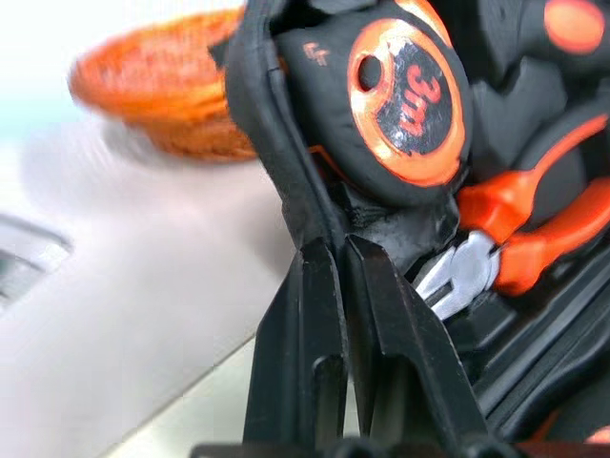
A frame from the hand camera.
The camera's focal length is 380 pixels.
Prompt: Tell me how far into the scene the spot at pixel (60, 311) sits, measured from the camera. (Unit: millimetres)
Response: 192 millimetres.

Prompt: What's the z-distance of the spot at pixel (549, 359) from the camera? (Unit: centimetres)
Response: 12 centimetres or so.

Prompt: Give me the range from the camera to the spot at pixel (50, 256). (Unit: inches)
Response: Maybe 9 inches.

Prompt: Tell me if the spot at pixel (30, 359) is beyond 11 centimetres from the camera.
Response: yes

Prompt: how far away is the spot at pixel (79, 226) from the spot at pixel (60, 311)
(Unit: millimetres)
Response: Around 69 millimetres.

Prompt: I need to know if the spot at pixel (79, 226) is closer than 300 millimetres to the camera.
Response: yes

